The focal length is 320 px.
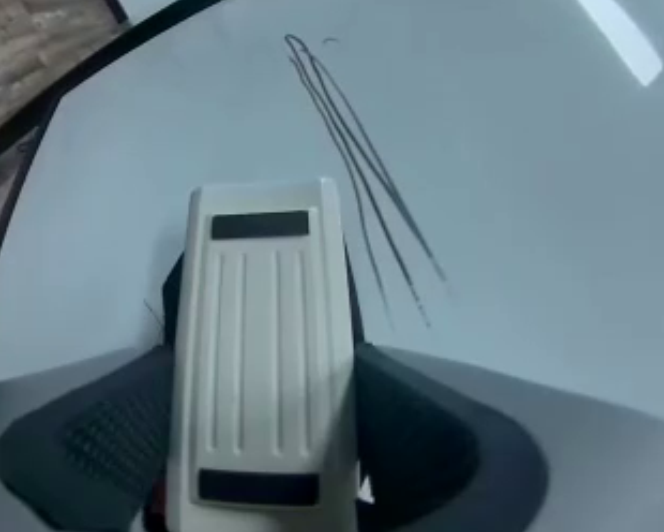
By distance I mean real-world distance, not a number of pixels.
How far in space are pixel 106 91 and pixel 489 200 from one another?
369 millimetres

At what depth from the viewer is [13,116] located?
0.311 m

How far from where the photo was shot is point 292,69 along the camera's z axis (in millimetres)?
192

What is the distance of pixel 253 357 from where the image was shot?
0.093 metres

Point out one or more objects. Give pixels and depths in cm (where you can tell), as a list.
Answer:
- whiteboard (598, 290)
- eraser (255, 312): 9.7 cm

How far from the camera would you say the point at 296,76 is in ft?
0.618

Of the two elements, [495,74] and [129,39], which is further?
[129,39]

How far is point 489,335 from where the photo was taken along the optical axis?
11.5 cm

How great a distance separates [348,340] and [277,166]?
0.103m

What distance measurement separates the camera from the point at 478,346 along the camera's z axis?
0.115 meters

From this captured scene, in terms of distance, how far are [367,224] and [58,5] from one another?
234.1cm

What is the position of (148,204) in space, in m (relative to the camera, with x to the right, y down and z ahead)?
(-0.111, -0.035, 0.176)

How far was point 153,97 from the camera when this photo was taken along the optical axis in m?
0.224

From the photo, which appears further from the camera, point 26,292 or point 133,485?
point 26,292

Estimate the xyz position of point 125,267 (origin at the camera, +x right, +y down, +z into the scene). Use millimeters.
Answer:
(-116, 5, 162)

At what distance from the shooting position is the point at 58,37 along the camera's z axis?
42.81 inches

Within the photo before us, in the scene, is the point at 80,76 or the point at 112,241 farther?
the point at 80,76

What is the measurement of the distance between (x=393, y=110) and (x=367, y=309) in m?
0.103
